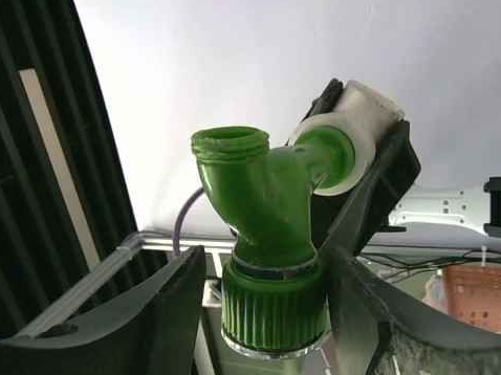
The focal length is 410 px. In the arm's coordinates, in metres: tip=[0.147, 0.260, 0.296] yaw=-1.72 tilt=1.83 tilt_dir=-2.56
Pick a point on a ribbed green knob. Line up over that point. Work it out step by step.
Ribbed green knob: pixel (270, 317)
Going straight down, the gripper lands at: (311, 257)
Offset right in the picture ≈ -0.016 m
Offset up in the picture ≈ 0.018 m (measured in the arm's xy plane; from this camera angle, the point appears below the landing spot)
Picture right, in the arm's axes = (cos(yaw), sin(yaw)) = (cos(-1.72), sin(-1.72)) = (-0.149, -0.989)
Picture up, in the arm's axes = (-sin(yaw), cos(yaw)) = (0.989, -0.149)
Move = offset right × picture right + offset up × picture up = -0.016 × (-0.149, -0.989) + 0.018 × (0.989, -0.149) = (0.020, 0.013) m
New position = tip + move = (0.147, 0.260) + (0.020, 0.013) = (0.167, 0.273) m
Length of the move = √(0.020² + 0.013²) = 0.024 m
Lined up already (within 0.02 m)? 0.024 ≥ 0.02, so no
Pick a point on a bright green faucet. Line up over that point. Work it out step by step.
Bright green faucet: pixel (259, 188)
Going straight down, the gripper lands at: (311, 257)
Offset right in the picture ≈ -0.022 m
Offset up in the picture ≈ -0.024 m (measured in the arm's xy plane; from this camera angle, the point appears above the landing spot)
Picture right, in the arm's axes = (cos(yaw), sin(yaw)) = (cos(-1.72), sin(-1.72)) = (-0.149, -0.989)
Picture up, in the arm's axes = (-sin(yaw), cos(yaw)) = (0.989, -0.149)
Move = offset right × picture right + offset up × picture up = -0.022 × (-0.149, -0.989) + (-0.024) × (0.989, -0.149) = (-0.020, 0.025) m
New position = tip + move = (0.147, 0.260) + (-0.020, 0.025) = (0.127, 0.285) m
Length of the move = √((-0.020)² + 0.025²) = 0.032 m
Lined up already (within 0.02 m)? 0.032 ≥ 0.02, so no
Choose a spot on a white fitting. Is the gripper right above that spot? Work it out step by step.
White fitting: pixel (364, 114)
Going straight down, the gripper lands at: (311, 257)
Offset right in the picture ≈ 0.076 m
Offset up in the picture ≈ -0.058 m (measured in the arm's xy plane; from this camera angle, the point appears above the landing spot)
Picture right, in the arm's axes = (cos(yaw), sin(yaw)) = (cos(-1.72), sin(-1.72)) = (-0.149, -0.989)
Picture up, in the arm's axes = (-sin(yaw), cos(yaw)) = (0.989, -0.149)
Move = offset right × picture right + offset up × picture up = 0.076 × (-0.149, -0.989) + (-0.058) × (0.989, -0.149) = (-0.069, -0.067) m
New position = tip + move = (0.147, 0.260) + (-0.069, -0.067) = (0.078, 0.193) m
Length of the move = √((-0.069)² + (-0.067)²) = 0.096 m
Lined up (within 0.02 m)? 0.096 ≥ 0.02, so no
